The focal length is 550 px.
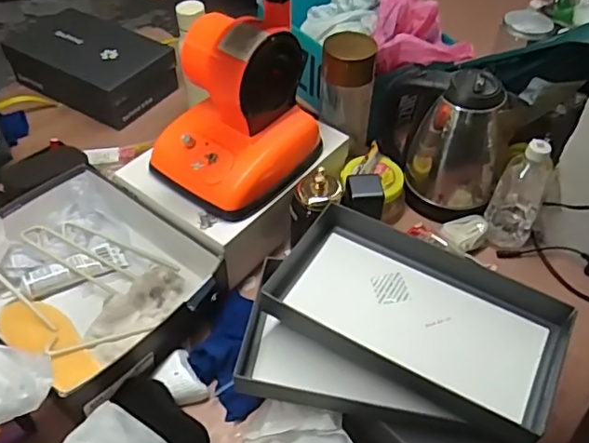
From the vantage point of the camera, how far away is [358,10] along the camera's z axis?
1.040m

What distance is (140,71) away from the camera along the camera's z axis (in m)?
1.026

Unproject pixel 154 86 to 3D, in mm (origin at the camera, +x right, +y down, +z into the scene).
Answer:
(-272, -264, 1065)

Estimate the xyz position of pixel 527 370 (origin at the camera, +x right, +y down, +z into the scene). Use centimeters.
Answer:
(26.2, 16.8, 61.5)

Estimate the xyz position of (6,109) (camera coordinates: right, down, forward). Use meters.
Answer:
(-0.563, -0.219, 1.069)

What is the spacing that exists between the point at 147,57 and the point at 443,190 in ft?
1.995

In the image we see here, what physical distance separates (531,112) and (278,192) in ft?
1.356

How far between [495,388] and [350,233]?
246mm

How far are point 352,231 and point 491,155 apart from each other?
0.287m

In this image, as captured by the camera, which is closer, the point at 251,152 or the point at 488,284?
the point at 488,284

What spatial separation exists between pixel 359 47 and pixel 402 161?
0.654 feet

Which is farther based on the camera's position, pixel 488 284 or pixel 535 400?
pixel 488 284

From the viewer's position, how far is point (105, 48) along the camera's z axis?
3.518 ft

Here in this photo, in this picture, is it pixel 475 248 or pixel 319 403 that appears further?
pixel 475 248

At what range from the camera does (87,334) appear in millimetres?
740

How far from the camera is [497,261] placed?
32.86 inches

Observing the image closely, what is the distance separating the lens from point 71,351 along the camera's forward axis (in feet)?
2.376

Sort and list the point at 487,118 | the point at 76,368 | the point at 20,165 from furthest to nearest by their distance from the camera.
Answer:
the point at 20,165
the point at 487,118
the point at 76,368

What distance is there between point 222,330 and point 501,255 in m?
0.447

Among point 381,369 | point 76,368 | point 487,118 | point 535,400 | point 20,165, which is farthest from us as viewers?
point 20,165

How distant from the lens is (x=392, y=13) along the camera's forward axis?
2.947ft

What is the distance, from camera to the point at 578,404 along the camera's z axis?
2.270 ft

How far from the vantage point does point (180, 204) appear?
30.32 inches
